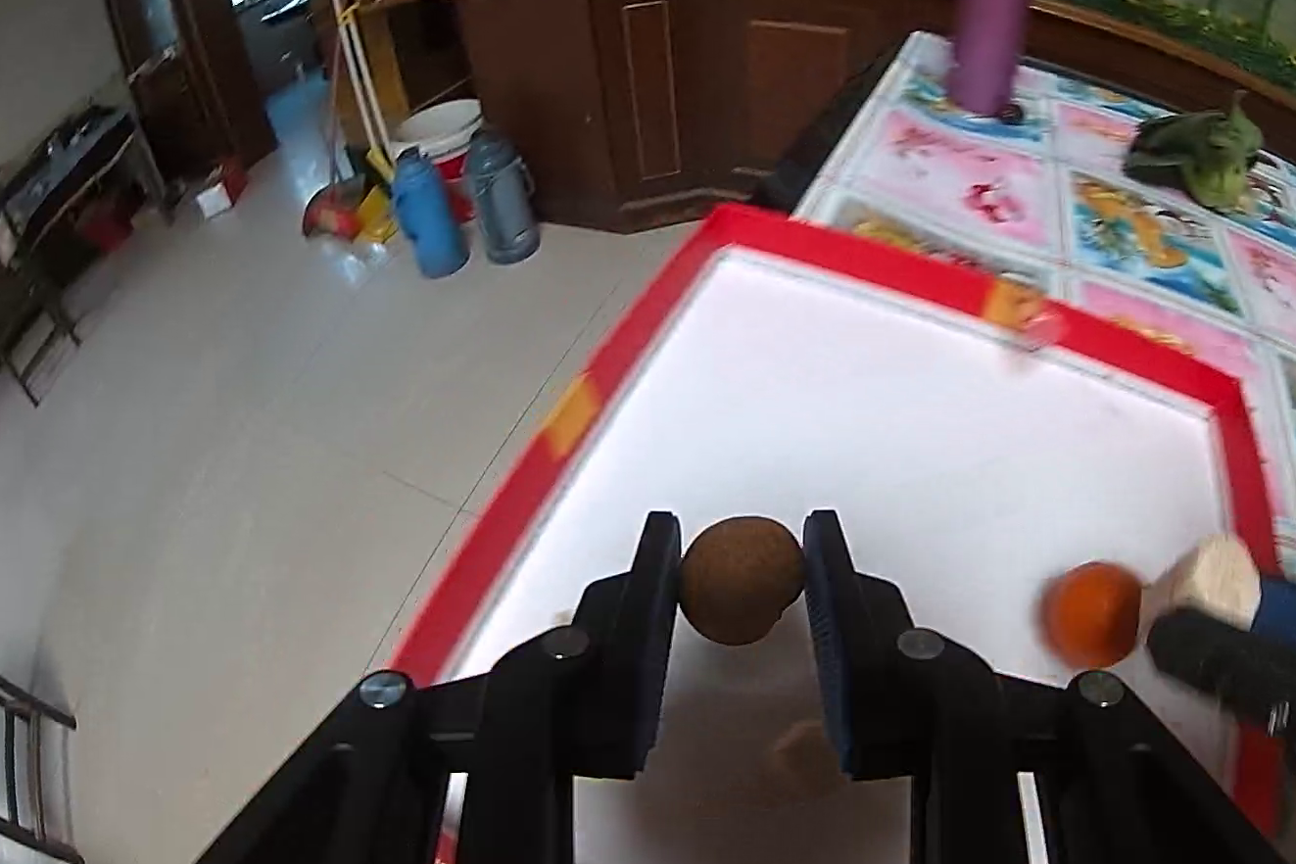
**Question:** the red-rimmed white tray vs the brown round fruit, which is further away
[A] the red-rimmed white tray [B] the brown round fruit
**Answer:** [A] the red-rimmed white tray

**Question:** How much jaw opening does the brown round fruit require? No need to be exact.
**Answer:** 2 cm

